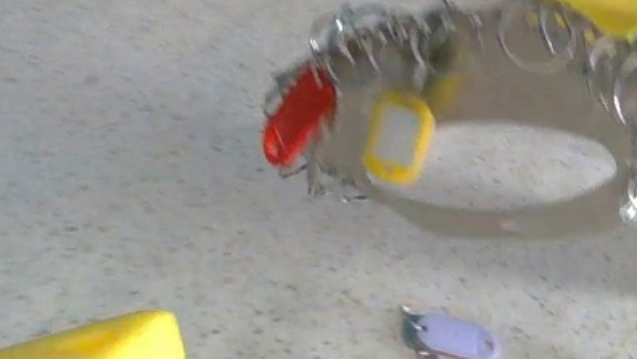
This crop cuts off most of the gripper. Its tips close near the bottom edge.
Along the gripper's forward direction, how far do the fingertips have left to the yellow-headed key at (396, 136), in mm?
122 mm
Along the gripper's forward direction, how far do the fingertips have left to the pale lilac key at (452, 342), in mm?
186 mm
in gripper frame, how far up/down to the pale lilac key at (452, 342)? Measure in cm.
down 19.7 cm
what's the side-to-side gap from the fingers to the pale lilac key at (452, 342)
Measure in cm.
right 1.9 cm
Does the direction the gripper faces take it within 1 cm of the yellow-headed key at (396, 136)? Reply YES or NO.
NO
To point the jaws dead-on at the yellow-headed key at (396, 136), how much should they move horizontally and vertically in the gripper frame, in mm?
left 8 mm / down 31 mm
